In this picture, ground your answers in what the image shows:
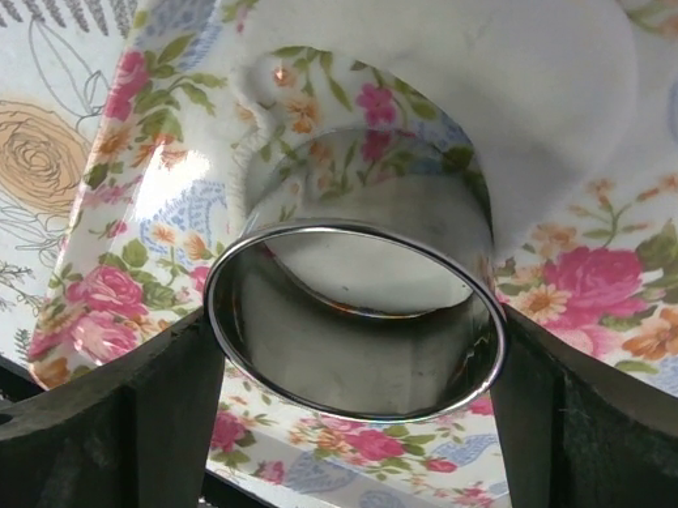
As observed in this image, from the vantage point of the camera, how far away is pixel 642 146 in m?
0.122

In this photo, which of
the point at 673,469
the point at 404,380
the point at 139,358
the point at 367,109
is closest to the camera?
the point at 673,469

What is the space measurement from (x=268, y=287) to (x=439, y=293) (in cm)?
4.7

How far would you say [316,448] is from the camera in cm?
24.5

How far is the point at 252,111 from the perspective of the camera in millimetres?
136

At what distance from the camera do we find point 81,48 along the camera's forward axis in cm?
13.4

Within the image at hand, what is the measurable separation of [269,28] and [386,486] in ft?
0.694

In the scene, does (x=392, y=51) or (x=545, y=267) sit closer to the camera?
(x=392, y=51)

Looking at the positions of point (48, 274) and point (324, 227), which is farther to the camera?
point (48, 274)

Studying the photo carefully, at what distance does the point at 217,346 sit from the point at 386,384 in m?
0.046

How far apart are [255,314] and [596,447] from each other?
90 millimetres

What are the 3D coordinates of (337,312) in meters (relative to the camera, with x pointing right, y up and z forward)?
(0.000, -0.017, 0.167)

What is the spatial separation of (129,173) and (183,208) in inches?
0.67

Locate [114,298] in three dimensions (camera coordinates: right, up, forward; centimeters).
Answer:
(-7.7, -1.5, 19.7)

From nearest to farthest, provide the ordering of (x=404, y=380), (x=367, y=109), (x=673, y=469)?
1. (x=673, y=469)
2. (x=367, y=109)
3. (x=404, y=380)

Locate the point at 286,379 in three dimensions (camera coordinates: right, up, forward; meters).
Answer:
(-0.013, -0.033, 0.148)

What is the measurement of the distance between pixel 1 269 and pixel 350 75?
0.487 ft

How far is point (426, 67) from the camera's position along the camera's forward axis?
119mm

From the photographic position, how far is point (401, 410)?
0.146m

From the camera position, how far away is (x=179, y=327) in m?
0.124

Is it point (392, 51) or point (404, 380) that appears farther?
point (404, 380)

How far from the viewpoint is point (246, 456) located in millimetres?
246

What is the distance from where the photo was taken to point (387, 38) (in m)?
0.117
